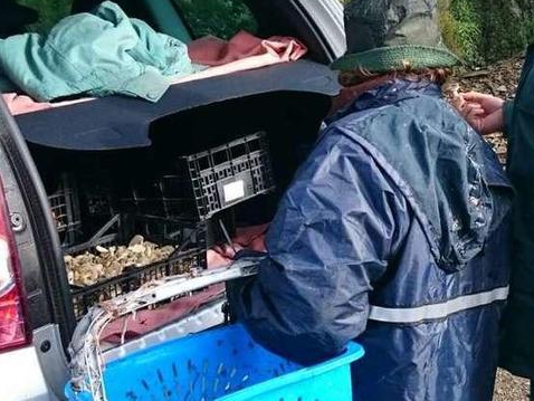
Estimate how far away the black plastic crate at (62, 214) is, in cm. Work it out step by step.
Edge pixels: (58, 177), (73, 243)
Real size ~ 22.1 cm
Size in the image = sqrt((73 - 58)**2 + (243 - 177)**2) = 68 px
Focal length ~ 970 px
Depth = focal length * real size / size in the image = 970 * 22.1 / 68 = 315.2 cm
